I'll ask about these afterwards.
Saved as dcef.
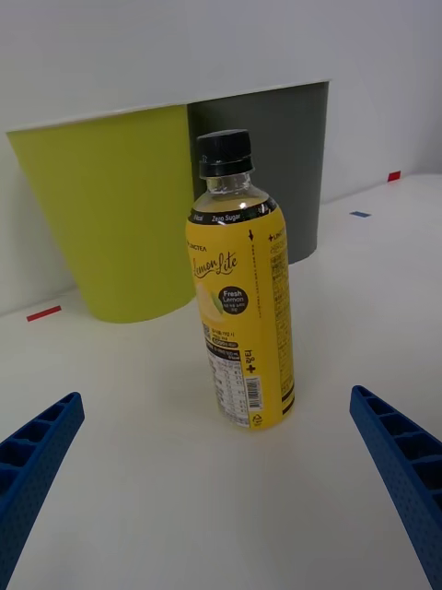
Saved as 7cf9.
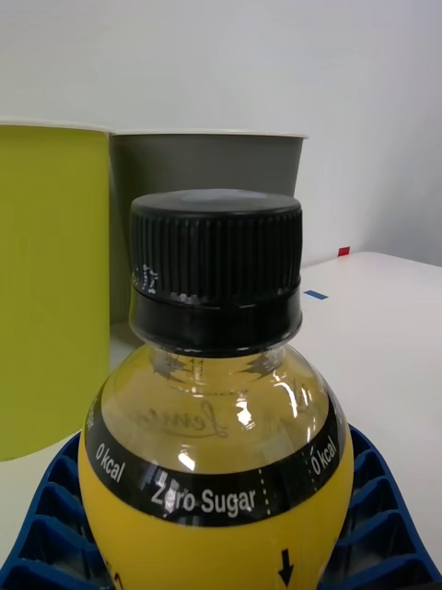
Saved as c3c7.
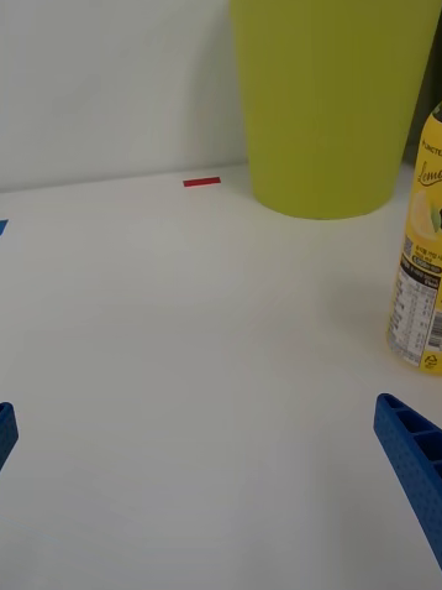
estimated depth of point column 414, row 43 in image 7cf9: 68 centimeters
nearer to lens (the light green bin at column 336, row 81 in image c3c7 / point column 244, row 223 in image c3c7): the light green bin at column 336, row 81 in image c3c7
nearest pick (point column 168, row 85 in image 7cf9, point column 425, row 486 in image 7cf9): point column 425, row 486 in image 7cf9
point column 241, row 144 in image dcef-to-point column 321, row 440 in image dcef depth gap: 6 centimeters
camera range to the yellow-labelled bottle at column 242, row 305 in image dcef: 22 centimeters
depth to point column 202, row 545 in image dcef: 20 centimeters
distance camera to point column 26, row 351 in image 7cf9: 24 centimeters
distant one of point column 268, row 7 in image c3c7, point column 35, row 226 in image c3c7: point column 35, row 226 in image c3c7
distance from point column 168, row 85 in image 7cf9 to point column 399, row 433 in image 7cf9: 45 centimeters
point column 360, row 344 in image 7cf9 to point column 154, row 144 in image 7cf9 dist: 32 centimeters
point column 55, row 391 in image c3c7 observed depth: 33 centimeters
